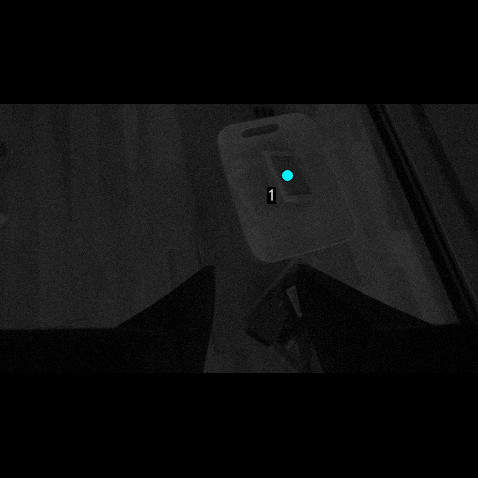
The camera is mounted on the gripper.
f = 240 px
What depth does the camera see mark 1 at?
approximately 36.1 cm
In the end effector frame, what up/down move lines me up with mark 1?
1.5 cm up
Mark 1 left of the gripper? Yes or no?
no
